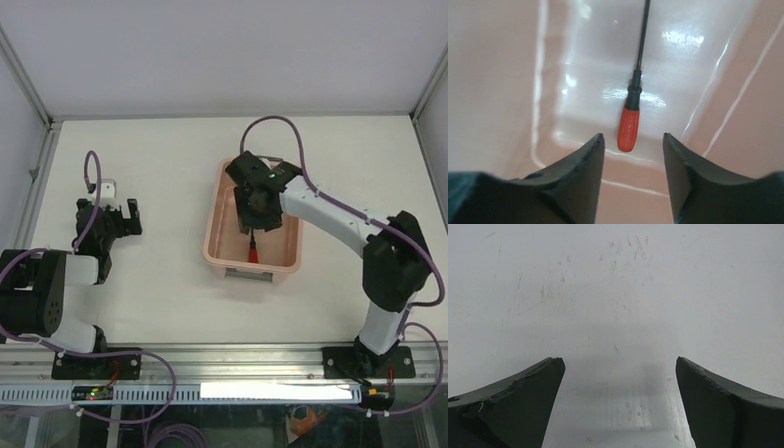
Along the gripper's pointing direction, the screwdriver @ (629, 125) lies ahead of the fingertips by 0.059 metres.
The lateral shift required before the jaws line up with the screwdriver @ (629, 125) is 0.007 metres to the left.
